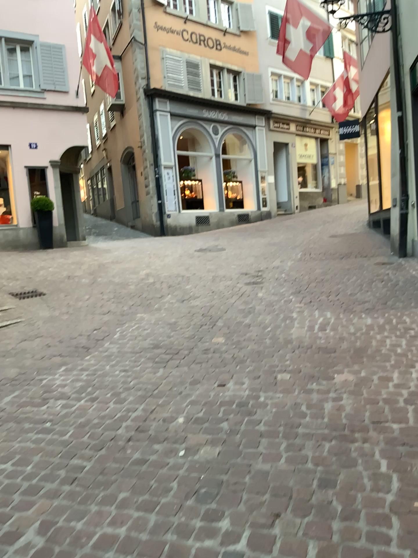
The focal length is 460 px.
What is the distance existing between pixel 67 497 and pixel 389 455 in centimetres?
152

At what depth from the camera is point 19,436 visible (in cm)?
276

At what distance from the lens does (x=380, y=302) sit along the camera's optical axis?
500 cm

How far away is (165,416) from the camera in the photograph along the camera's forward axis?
2832 millimetres

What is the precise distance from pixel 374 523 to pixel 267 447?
0.69m

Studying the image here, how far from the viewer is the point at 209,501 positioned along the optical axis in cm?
200

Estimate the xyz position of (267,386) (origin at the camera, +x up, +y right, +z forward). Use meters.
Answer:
(-0.76, 0.40, 3.12)

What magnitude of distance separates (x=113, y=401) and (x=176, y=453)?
85 centimetres

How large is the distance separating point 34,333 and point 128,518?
3.29 meters

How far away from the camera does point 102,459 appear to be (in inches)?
95.4

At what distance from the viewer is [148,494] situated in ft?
6.88

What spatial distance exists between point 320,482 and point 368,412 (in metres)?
0.72

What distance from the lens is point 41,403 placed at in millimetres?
3182

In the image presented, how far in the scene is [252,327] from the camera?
457cm

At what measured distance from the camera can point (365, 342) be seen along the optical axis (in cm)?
382

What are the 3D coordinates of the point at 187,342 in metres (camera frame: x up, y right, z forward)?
(-0.64, -0.19, 4.27)

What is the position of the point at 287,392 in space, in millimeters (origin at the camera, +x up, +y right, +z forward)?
(-769, 511, 2992)
